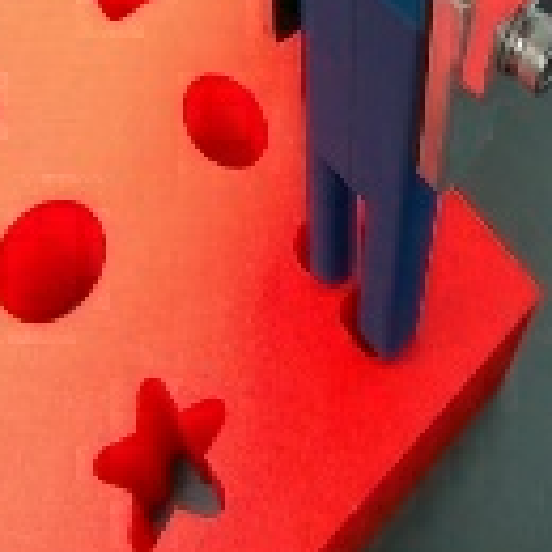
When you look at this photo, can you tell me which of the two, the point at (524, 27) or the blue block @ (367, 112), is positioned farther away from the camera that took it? the blue block @ (367, 112)
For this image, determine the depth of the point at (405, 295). 17.7 centimeters
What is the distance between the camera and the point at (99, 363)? 20.4 centimeters
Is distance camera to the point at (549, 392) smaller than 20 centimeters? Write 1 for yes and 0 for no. 0
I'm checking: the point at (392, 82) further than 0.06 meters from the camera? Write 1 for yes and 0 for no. 1
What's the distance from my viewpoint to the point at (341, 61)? 14.2 centimeters
